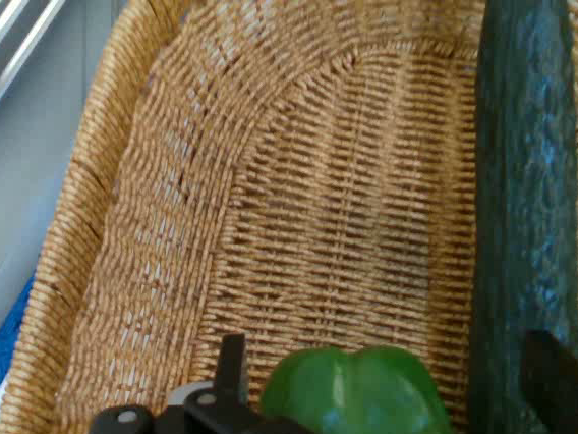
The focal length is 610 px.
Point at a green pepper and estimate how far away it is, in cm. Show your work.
Location: (362, 398)
Edge pixels: (259, 401), (439, 397)
Size in the image = √((439 - 259)² + (401 - 397)²) = 180 px
Actual size ≈ 5.8 cm
Distance from the camera = focal length × actual size / size in the image = 610 × 5.8 / 180 = 19.7 cm
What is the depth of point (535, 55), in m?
0.221
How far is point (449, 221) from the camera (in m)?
0.271
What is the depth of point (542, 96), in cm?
21.9
